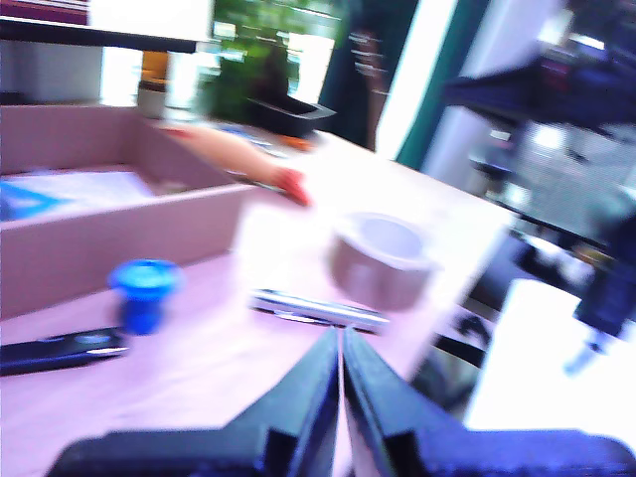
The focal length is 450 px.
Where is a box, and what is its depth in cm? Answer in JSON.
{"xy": [58, 258], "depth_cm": 29.7}
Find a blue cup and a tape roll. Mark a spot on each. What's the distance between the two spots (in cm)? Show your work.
Blue cup: pixel (144, 282), depth ≈ 28.3 cm
Tape roll: pixel (381, 263), depth ≈ 38.3 cm
Difference in the image plane ≈ 16.0 cm
Depth difference = 38.3 − 28.3 = 10.0 cm
Distance = √(difference in the image plane² + depth difference²) = √(16.0² + 10.0²) = 18.9 cm
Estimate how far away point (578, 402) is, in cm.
37.0
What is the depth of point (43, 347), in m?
0.262
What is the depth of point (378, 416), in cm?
8.3
